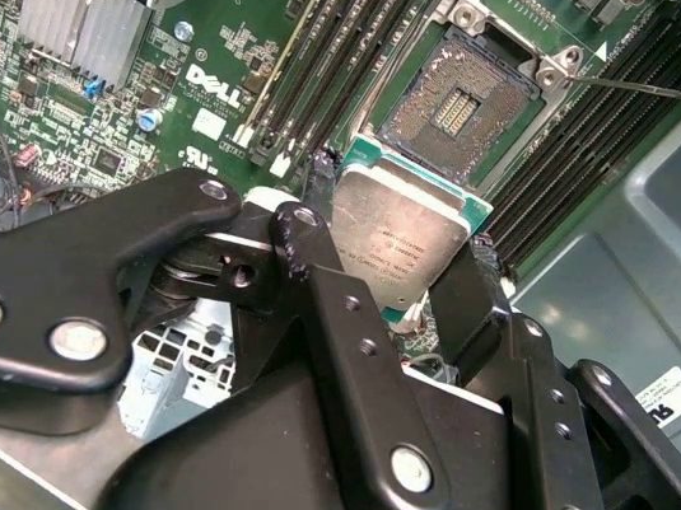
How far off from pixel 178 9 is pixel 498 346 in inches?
7.53

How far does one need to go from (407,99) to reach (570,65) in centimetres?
7.3

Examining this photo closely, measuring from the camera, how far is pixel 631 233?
0.737 ft

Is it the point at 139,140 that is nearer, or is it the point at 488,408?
the point at 488,408

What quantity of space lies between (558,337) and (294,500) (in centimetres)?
20.7

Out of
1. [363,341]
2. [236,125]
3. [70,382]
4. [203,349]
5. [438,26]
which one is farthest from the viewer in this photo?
[203,349]

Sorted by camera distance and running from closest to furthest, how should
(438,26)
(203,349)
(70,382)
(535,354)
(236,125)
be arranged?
(70,382), (535,354), (438,26), (236,125), (203,349)

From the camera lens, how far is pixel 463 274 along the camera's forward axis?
0.143 m

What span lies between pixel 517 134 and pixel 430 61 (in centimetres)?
5.5

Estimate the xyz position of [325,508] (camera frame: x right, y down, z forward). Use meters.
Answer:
(-0.002, 0.031, 0.062)

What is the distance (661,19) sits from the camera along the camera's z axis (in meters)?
0.204

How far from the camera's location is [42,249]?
0.074 meters

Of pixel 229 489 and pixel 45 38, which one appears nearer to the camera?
pixel 229 489

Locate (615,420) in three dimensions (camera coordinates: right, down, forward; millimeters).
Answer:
(57, 34, 102)

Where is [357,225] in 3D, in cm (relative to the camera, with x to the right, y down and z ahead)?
(0.5, -0.8, 14.6)

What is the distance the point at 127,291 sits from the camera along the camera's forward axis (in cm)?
8.8

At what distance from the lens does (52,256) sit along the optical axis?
7.3 centimetres

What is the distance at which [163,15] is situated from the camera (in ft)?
0.710

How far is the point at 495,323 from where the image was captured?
0.122 metres

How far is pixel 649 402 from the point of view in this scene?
17.8 cm

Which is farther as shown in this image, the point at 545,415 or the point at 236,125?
the point at 236,125

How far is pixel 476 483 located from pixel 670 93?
0.198 metres

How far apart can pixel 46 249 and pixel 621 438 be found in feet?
0.361
